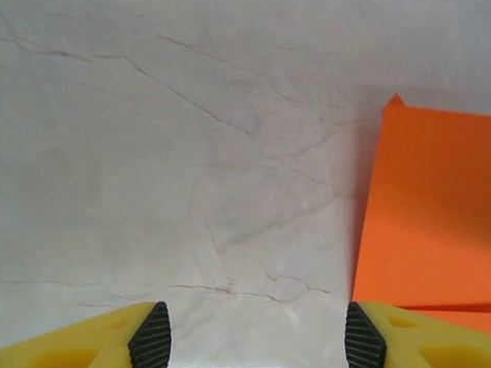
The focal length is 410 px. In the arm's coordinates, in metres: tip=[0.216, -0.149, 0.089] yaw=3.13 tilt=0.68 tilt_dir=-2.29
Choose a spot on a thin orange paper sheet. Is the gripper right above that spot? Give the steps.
Thin orange paper sheet: pixel (456, 177)
Where the gripper would land: (166, 266)
Offset right in the picture ≈ 0.133 m
Offset up in the picture ≈ 0.035 m
Picture right, in the arm's axes = (cos(yaw), sin(yaw)) = (cos(3.13), sin(3.13)) = (-1.000, 0.012)
Picture up, in the arm's axes = (-sin(yaw), cos(yaw)) = (-0.012, -1.000)
Move = offset right * picture right + offset up * picture up = 0.133 * (-1.000, 0.012) + 0.035 * (-0.012, -1.000) = (-0.133, -0.033) m
Target = tip + move = (0.216, -0.149) + (-0.133, -0.033) = (0.083, -0.182) m
Distance to move = sqrt((-0.133)^2 + (-0.033)^2) = 0.137 m
Lined up (within 0.02 m)? 0.137 >= 0.02, so no
